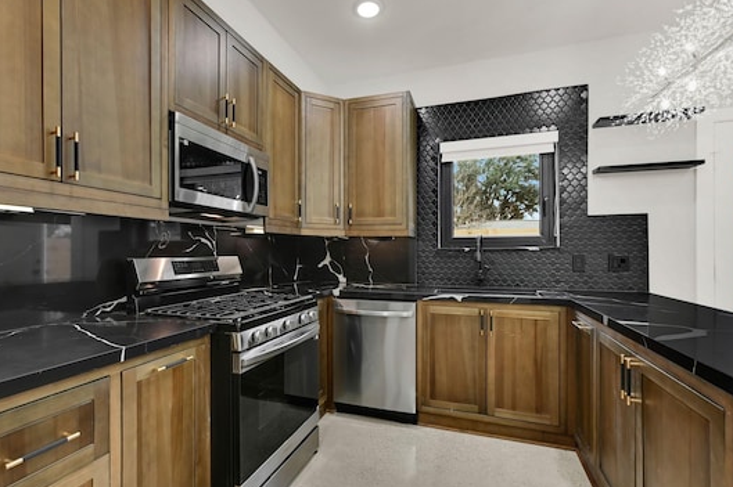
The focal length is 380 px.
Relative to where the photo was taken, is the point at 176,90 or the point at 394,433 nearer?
the point at 176,90

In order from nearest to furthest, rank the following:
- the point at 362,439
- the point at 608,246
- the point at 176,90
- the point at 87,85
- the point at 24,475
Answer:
the point at 24,475 < the point at 87,85 < the point at 176,90 < the point at 362,439 < the point at 608,246

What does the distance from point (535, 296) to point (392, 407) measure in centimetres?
125

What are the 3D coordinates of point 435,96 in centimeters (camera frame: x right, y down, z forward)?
(59, -126, 339)

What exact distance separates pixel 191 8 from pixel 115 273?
4.36 feet

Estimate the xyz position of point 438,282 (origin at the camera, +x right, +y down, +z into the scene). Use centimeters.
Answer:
(60, 34, 328)

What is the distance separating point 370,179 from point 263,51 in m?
1.20

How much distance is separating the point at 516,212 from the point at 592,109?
90 centimetres

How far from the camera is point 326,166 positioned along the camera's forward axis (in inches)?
121

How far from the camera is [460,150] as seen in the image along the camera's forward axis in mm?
3270

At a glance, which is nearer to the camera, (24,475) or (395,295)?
(24,475)

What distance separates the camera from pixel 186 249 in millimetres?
2222

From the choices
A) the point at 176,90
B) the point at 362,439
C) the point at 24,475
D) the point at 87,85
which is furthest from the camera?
the point at 362,439

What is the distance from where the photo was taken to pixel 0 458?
2.76ft

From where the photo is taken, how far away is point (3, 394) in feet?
2.74

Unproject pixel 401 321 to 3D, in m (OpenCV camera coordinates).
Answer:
(0.24, 0.56, 2.72)

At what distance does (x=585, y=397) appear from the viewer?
2205 millimetres

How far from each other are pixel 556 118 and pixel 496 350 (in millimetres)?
1855

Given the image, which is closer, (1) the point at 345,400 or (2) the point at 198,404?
(2) the point at 198,404

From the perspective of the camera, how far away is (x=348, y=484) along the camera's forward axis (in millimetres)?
2007

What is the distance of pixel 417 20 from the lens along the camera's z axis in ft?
8.97

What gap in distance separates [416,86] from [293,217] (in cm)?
167

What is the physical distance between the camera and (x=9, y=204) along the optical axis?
110 cm
